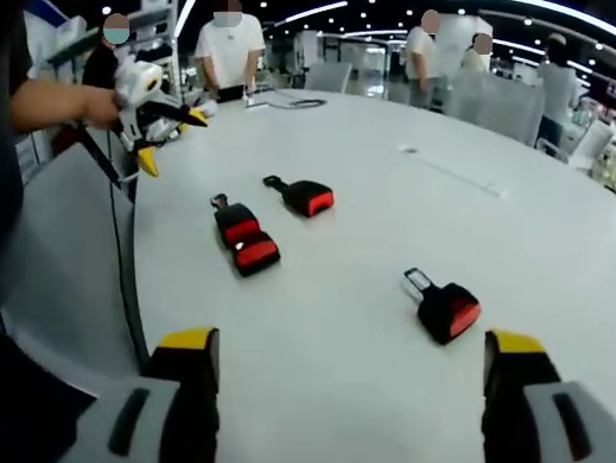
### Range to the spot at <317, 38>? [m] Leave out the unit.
5.114

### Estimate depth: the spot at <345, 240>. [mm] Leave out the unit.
317

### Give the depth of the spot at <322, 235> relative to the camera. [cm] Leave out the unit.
32.6

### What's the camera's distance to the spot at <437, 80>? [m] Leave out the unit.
2.081

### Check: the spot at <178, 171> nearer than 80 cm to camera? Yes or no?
Yes

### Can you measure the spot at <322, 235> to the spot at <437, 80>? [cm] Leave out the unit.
274.7

